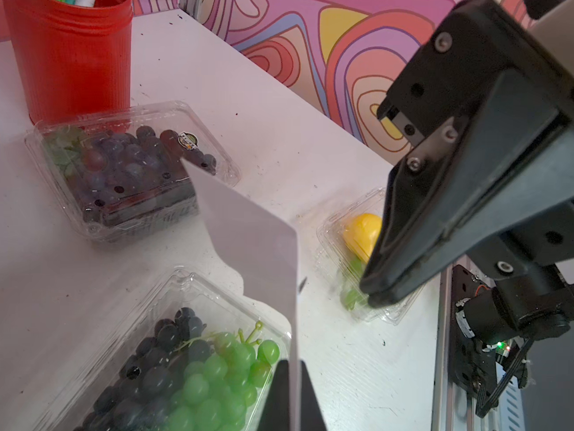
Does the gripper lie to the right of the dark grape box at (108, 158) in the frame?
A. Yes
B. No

A.

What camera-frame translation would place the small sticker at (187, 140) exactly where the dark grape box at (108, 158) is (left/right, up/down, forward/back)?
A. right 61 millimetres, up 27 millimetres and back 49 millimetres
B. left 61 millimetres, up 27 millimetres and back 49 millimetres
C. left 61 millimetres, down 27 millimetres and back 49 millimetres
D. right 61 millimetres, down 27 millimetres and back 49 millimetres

C.

